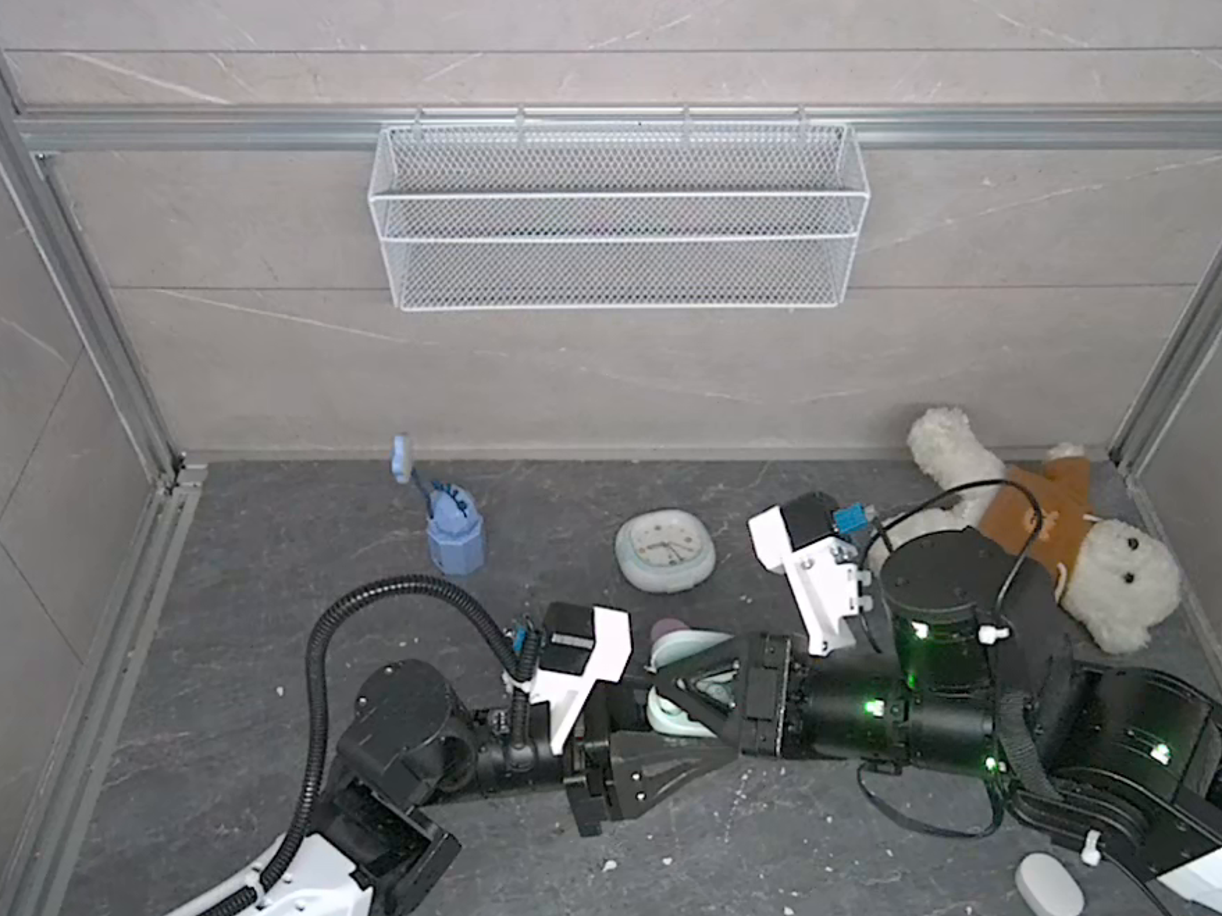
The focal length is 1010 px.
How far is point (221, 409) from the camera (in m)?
1.22
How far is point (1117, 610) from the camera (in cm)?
103.9
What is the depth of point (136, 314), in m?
1.12
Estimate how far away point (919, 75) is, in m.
0.92
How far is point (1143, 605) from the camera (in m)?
1.03
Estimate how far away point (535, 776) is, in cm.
61.5
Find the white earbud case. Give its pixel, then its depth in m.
(1043, 891), 0.864 m
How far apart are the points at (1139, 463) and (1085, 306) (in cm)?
26.6
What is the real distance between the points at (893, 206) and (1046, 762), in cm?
72.7
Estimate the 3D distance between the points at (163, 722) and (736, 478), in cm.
67.9
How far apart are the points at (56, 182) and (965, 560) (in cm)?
94.2
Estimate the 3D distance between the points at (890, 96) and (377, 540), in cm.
70.1
